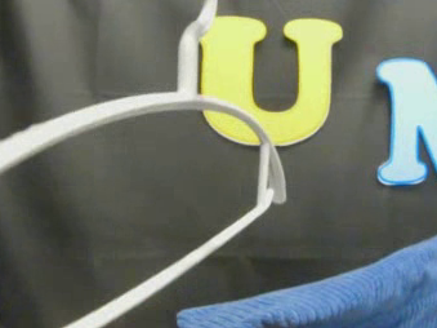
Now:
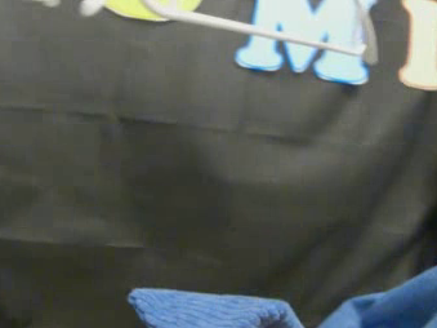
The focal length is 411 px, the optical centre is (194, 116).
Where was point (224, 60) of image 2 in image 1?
[364, 179]
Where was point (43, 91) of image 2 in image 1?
[164, 240]
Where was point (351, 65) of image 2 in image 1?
out of view
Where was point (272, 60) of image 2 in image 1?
[417, 171]
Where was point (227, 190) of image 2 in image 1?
hidden
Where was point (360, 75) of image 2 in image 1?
out of view
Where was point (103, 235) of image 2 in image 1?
out of view
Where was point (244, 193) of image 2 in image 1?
hidden
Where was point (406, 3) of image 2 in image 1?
out of view
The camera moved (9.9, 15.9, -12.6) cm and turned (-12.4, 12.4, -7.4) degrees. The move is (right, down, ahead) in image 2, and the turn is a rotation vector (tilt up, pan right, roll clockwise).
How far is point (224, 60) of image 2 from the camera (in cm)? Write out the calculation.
Match in image 1: (364, 179)
Lens distortion: too large to triangulate
Depth ≈ 98.8 cm
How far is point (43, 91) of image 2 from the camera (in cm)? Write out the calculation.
Match in image 1: (164, 240)
Lens distortion: too large to triangulate
Depth ≈ 93.1 cm
